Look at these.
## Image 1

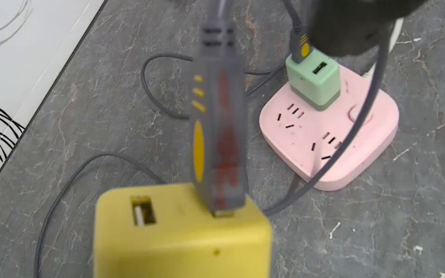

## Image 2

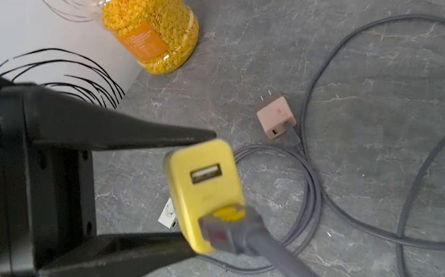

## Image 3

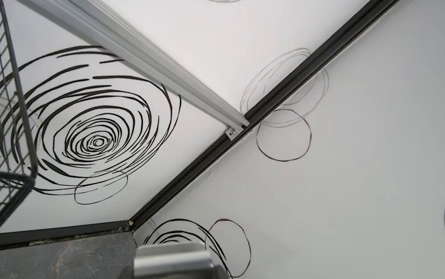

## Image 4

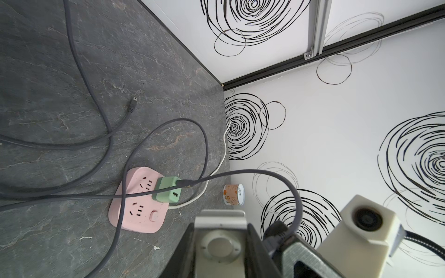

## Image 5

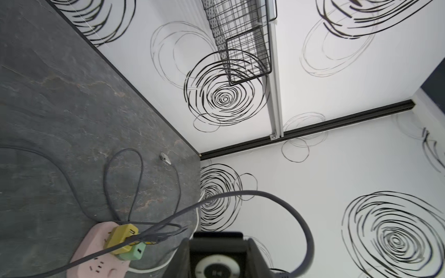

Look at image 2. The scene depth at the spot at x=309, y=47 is 45 cm.
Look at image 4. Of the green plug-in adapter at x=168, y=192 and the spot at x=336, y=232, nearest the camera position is the spot at x=336, y=232.
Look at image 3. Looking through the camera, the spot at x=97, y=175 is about 46 cm away.
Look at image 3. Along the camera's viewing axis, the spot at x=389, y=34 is 57 cm out.
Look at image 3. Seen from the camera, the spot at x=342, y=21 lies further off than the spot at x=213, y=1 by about 24 cm.
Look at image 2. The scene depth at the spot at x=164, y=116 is 56 cm.
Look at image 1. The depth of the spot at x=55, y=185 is 42 cm.
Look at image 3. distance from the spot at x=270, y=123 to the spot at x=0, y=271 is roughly 60 cm
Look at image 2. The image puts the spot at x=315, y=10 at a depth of 48 cm.
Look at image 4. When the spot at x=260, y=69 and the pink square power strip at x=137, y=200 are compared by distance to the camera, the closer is the pink square power strip at x=137, y=200.
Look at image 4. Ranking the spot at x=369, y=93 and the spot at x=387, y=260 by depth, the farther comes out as the spot at x=369, y=93.
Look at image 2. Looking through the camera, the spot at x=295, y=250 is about 33 cm away.
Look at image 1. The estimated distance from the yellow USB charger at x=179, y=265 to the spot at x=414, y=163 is 29 cm.
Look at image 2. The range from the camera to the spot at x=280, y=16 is 51 cm.
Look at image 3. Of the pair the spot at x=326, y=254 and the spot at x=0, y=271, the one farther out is the spot at x=326, y=254.
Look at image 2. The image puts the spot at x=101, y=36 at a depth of 66 cm.
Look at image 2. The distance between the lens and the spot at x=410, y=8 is 40 cm.
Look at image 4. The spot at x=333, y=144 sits 59 cm from the camera.
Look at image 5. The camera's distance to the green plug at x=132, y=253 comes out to 30 cm.
